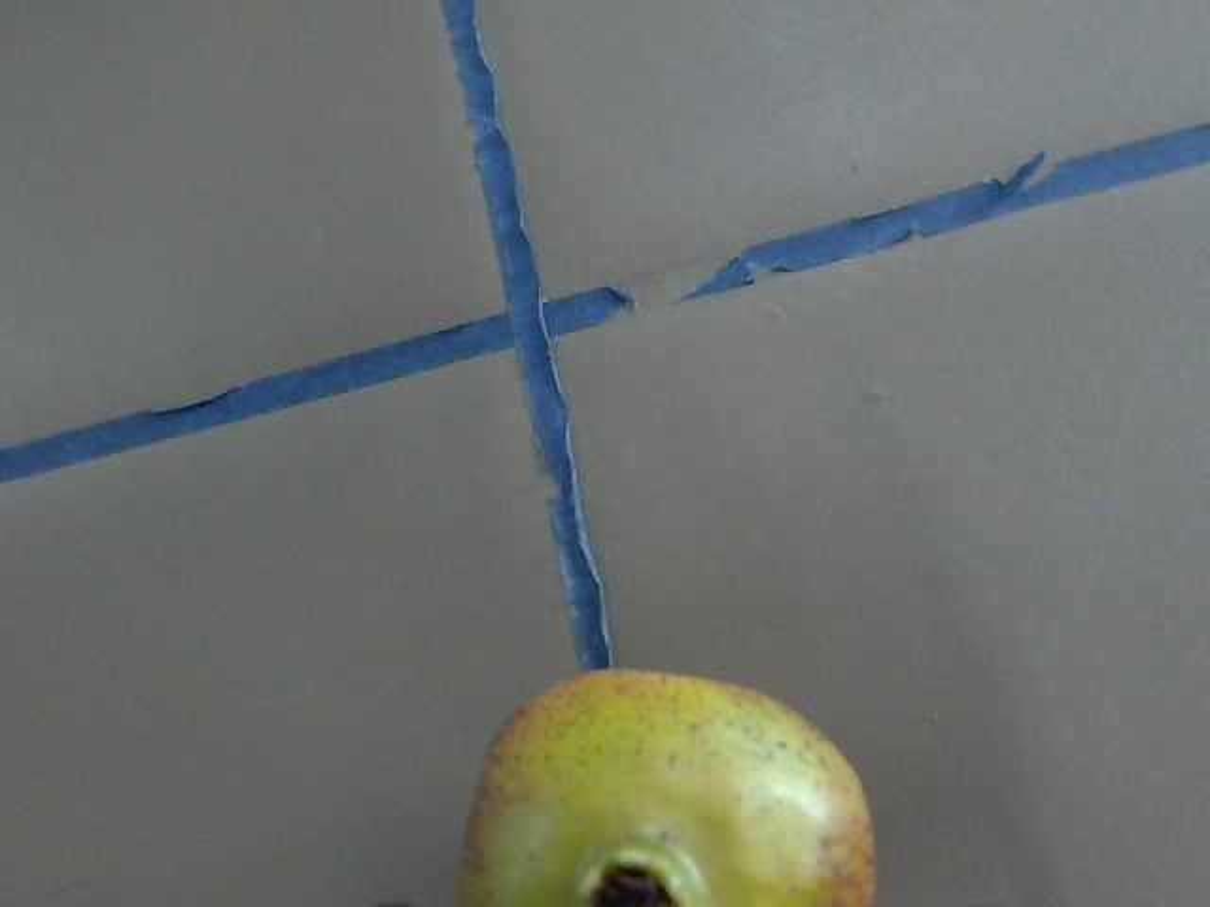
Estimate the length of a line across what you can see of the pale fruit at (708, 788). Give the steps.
Physical size ≈ 6.6 cm
Opposite edges: (479, 788), (861, 788)
Size in the image = 861 - 479 = 382 px
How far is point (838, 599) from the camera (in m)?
0.21
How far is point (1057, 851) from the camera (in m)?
0.19
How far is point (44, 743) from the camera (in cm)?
23.1
